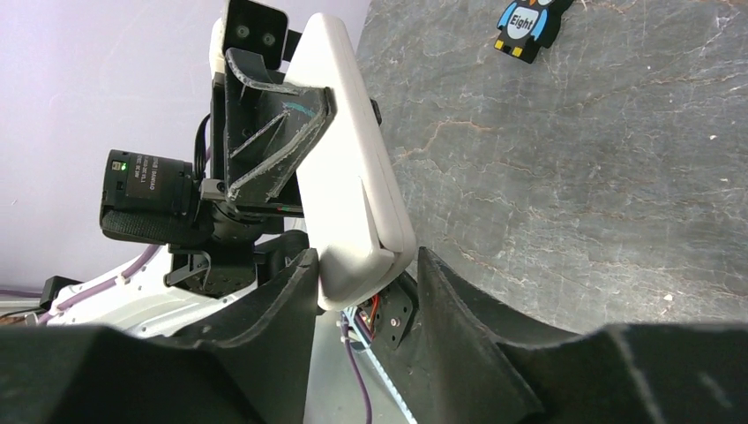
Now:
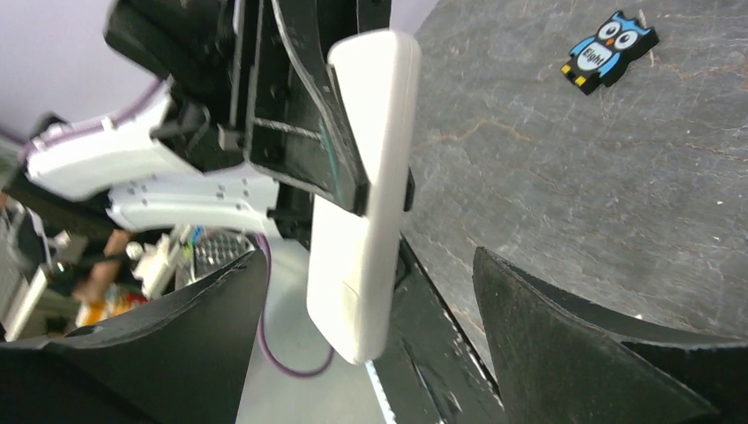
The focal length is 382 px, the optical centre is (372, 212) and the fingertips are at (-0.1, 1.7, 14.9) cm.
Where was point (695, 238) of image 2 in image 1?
[700, 187]
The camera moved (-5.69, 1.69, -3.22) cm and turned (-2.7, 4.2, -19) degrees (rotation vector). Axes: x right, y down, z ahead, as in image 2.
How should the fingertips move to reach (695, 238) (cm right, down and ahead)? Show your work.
Same point in image 1: (700, 187)
Lens distortion: small
Corrected for the turn = (700, 187) rotated by (2.7, -4.2, 19) degrees = (648, 269)
Shift in x = 648 - 695 = -47 px
Pixels from centre = 648 - 372 = 276 px
Depth = (focal length × move right - pixels from centre × move ahead) / shift = (382 × (-5.69) - 276 × (-3.22)) / (-47) = (-2173.58 - (-888.72)) / (-47) = -1284.86 / (-47) = 27.3 cm
Right of the camera ≈ 23.4 cm
Down from the camera ≈ 1.9 cm
Offset = (right, down, depth) - fingertips = (23.4, 1.9, 27.3) - (-0.1, 1.7, 14.9) = (23.5, 0.2, 12.4) cm
Between the fingers? no
